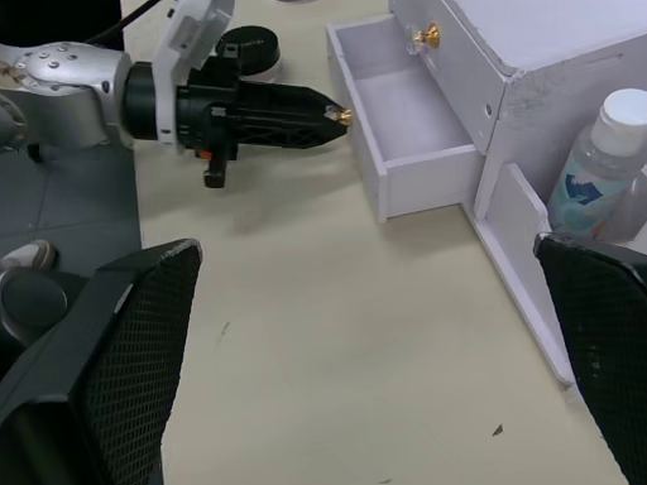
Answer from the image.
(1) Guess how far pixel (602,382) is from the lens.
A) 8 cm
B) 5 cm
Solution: A)
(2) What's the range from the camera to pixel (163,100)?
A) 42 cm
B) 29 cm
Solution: B)
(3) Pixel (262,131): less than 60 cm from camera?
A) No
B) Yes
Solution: B)
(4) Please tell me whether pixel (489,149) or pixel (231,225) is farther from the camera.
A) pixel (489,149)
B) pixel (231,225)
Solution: B)
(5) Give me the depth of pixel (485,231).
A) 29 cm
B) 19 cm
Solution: A)
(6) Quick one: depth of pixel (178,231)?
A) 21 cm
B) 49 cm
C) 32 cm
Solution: C)
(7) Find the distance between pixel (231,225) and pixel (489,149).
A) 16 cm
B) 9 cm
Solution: A)
